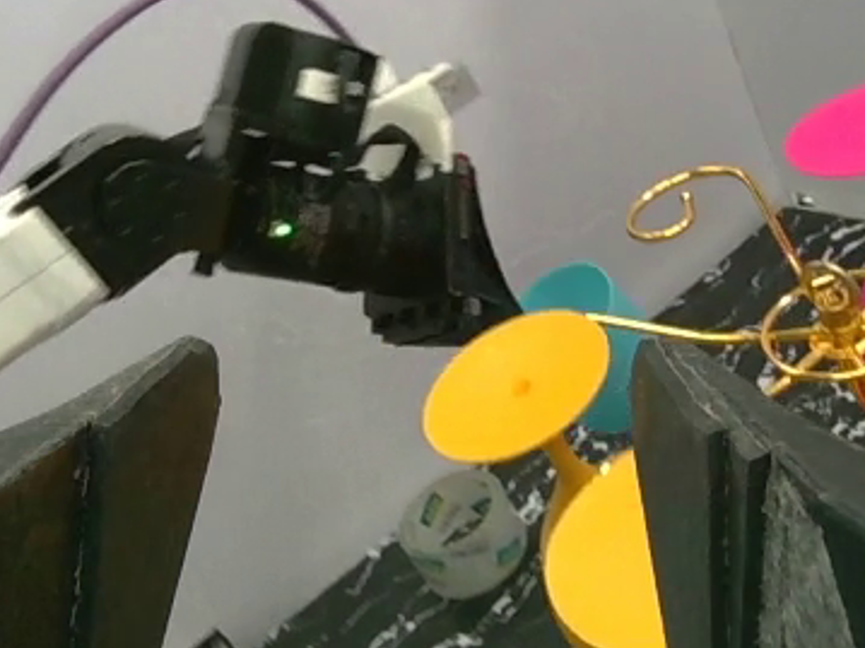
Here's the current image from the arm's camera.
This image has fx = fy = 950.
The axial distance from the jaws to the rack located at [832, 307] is 104 millimetres.
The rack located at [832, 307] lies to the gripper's right.
